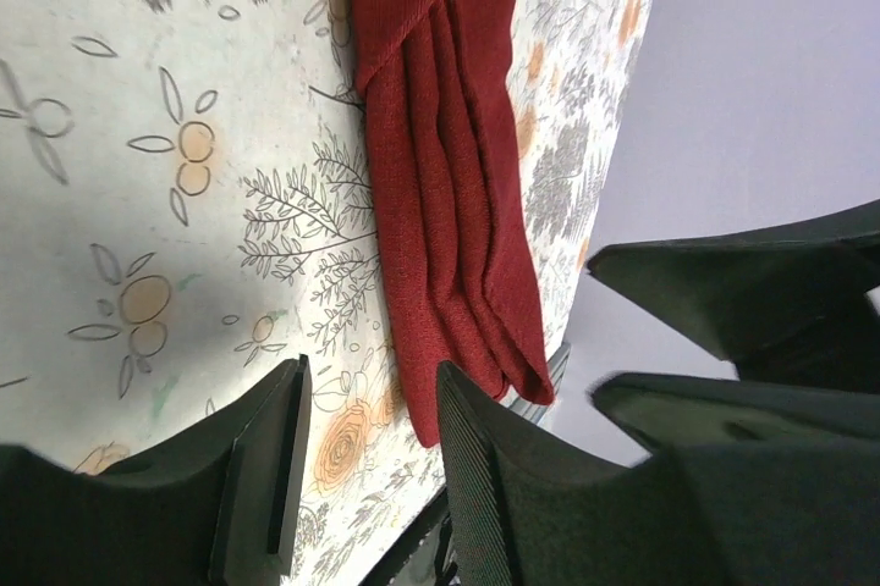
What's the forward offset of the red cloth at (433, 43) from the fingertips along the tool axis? 77 mm in the pointing direction.
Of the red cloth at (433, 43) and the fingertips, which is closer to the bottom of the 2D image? The fingertips are nearer the bottom of the 2D image than the red cloth at (433, 43).
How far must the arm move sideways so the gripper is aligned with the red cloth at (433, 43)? Around 19 mm right.
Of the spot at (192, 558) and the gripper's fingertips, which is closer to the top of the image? The gripper's fingertips are nearer the top of the image than the spot at (192, 558).
